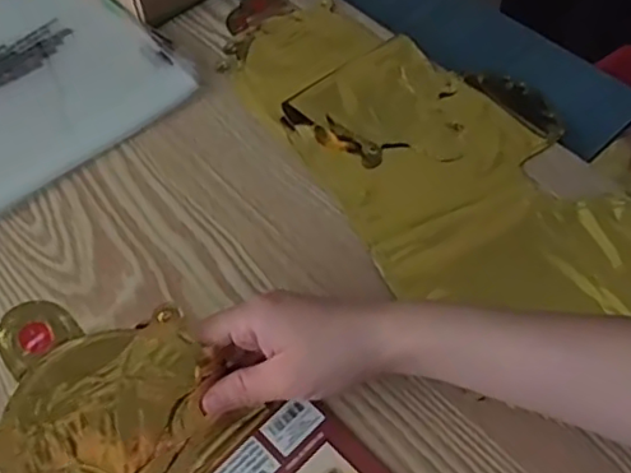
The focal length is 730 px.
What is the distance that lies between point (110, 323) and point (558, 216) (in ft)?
1.00

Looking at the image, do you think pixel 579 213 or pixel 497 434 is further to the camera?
pixel 579 213

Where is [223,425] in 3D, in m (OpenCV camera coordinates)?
(-0.052, 0.106, 0.414)

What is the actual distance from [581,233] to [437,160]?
11.2 cm

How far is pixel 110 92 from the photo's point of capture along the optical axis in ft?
1.89

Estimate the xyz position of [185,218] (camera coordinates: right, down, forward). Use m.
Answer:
(-0.092, -0.013, 0.516)

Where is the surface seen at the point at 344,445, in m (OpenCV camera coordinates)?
(0.016, 0.118, 0.419)

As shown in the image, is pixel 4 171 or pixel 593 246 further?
pixel 4 171

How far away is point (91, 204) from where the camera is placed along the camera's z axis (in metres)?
0.53

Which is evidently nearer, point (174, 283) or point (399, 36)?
point (174, 283)

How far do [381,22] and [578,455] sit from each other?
14.88 inches

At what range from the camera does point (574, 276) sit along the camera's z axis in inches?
18.58

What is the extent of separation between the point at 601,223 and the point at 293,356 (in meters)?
0.24

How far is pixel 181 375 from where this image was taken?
389mm

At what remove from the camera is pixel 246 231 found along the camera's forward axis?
50.7cm

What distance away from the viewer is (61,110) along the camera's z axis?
56.8cm

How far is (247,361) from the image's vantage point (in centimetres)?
40.7

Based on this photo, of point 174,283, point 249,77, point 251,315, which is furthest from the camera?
point 249,77

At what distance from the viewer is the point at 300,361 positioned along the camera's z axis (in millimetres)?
377

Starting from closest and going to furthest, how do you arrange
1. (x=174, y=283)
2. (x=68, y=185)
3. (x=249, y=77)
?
(x=174, y=283) < (x=68, y=185) < (x=249, y=77)

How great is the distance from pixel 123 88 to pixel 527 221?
1.062ft

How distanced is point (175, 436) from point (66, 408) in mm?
63

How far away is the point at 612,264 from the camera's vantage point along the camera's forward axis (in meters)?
0.48
